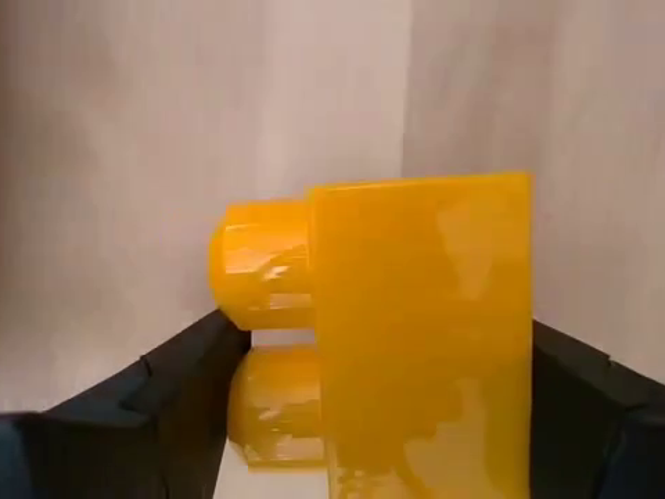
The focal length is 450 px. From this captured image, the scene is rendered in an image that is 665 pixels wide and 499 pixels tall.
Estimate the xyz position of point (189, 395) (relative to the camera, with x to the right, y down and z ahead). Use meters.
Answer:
(-0.022, 0.022, 0.066)

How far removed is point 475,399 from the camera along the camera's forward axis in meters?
0.077

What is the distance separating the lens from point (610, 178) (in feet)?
0.459

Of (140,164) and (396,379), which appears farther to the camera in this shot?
(140,164)

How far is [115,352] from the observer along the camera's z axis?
142 mm

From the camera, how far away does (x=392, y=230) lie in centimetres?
7.4

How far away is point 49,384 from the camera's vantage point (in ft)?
0.466

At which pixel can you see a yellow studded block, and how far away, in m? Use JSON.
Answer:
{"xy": [427, 333], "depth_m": 0.075}

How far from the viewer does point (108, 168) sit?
0.452ft

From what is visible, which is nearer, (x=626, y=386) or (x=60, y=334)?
(x=626, y=386)

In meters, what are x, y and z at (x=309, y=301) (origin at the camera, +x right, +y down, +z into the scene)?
(-0.004, 0.009, 0.081)

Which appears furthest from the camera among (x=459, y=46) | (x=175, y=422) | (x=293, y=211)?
(x=459, y=46)

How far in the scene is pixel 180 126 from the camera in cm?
13.7

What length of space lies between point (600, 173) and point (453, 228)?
3.70 inches

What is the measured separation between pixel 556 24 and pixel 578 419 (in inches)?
4.72

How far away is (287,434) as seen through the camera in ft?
0.268

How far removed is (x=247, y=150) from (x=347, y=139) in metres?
0.031

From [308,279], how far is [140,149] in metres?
0.088
